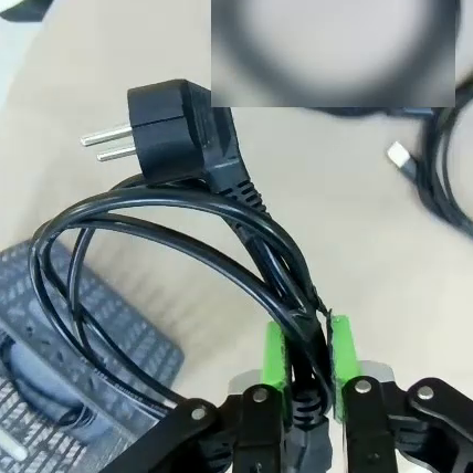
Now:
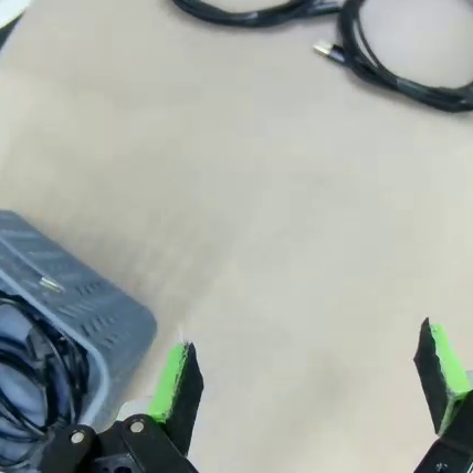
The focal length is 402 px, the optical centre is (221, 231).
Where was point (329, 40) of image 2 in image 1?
[407, 147]
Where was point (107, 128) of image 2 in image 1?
hidden
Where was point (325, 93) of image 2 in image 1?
[384, 206]
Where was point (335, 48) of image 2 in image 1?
[411, 158]
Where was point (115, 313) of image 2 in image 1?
[149, 371]
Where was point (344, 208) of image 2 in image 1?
[366, 315]
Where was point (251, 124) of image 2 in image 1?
[299, 220]
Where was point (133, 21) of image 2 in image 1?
[183, 60]
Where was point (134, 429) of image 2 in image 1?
on the gripper
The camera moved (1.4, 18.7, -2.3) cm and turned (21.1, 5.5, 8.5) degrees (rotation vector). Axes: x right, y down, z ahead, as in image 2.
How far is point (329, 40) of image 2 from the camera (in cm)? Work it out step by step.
Match in image 1: (407, 147)
Lens distortion: too large to triangulate
Depth by eye ≈ 31.2 cm
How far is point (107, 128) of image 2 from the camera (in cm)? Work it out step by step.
Match in image 1: hidden, so can't triangulate
Depth by eye ≈ 34.4 cm
